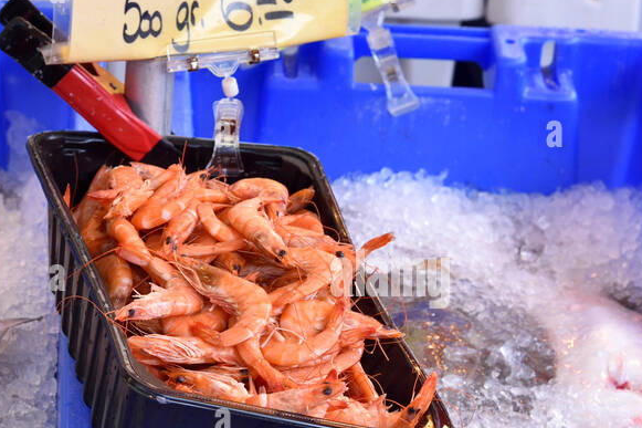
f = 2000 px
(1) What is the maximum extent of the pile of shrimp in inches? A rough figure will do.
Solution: approx. 10 inches
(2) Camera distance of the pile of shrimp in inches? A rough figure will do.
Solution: approx. 46 inches
